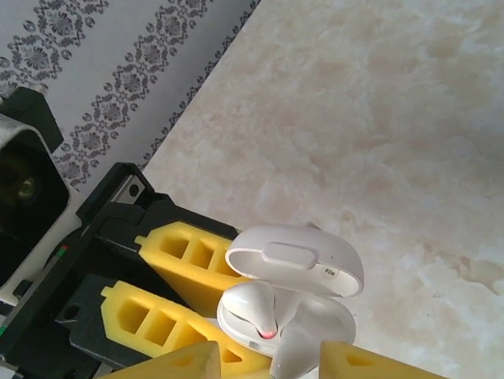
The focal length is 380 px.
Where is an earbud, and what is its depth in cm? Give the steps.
Pixel: (249, 301)
Edge pixels: (245, 320), (271, 286)
Size in pixels = √((271 - 245)² + (320 - 286)²) = 43 px
Actual size ≈ 1.3 cm
Depth = focal length · actual size / size in pixels = 380 · 1.3 / 43 = 11.5 cm
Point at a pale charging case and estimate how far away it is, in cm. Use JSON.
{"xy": [309, 265], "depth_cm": 11.1}
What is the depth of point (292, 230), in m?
0.12
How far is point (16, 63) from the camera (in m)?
0.52
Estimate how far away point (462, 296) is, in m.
0.36
